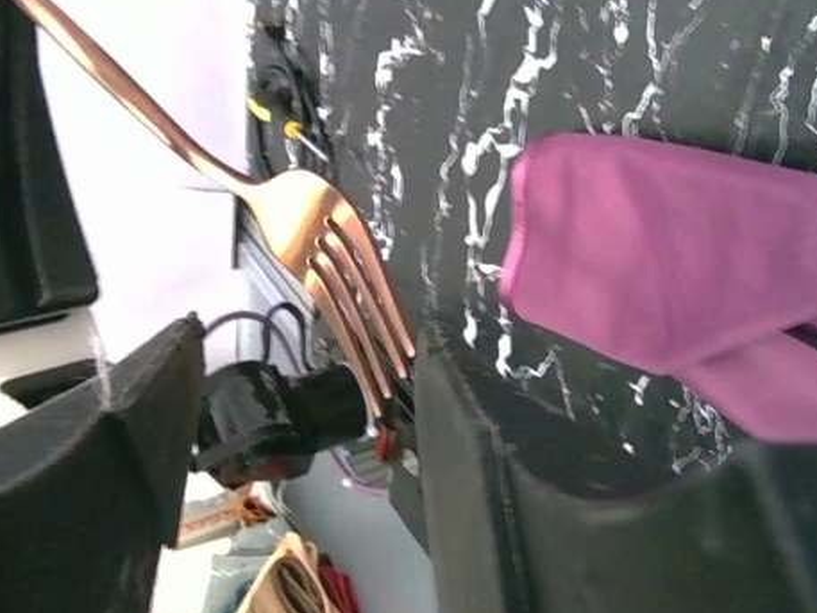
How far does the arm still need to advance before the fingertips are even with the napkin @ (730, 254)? That'd be 3.5 inches.
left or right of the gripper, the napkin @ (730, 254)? I'm going with right.
